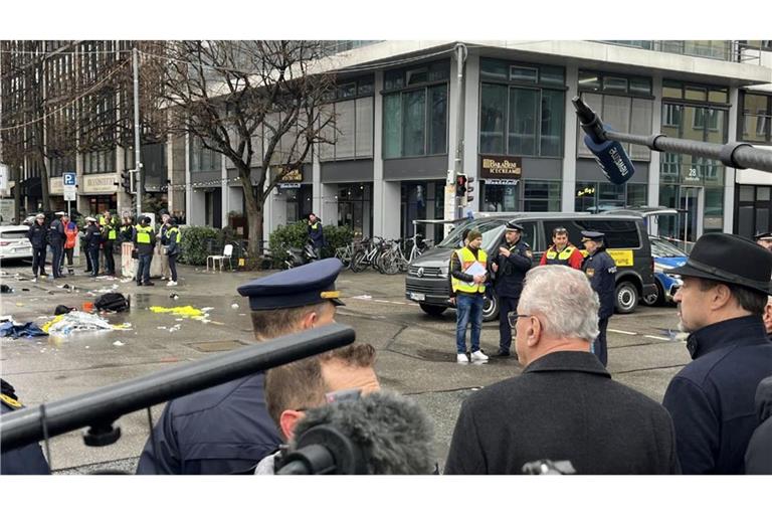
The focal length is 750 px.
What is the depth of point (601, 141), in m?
3.355
